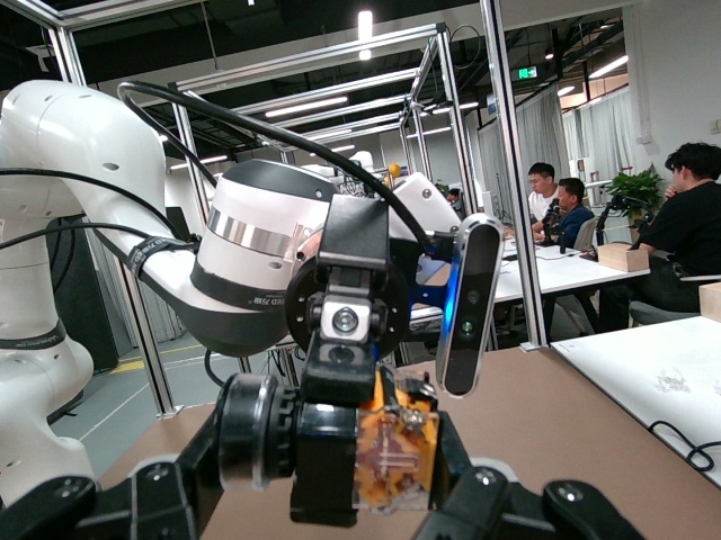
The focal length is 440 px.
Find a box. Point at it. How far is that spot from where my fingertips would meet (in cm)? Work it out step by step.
Where the fingertips would meet: pixel (334, 430), depth ≈ 16.4 cm
Box: pixel (614, 255), depth ≈ 212.3 cm
Forward = object depth - fingertip depth = 212.3 - 16.4 = 195.9 cm
Right of the fingertips ≈ 124.3 cm
Down from the fingertips ≈ -13.7 cm
Straight-line distance = √(forward² + right² + down²) = √(195.9² + 124.3² + (-13.7)²) = 232.4 cm
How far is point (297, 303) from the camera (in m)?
0.208
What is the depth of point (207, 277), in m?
0.310
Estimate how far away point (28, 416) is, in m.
0.565
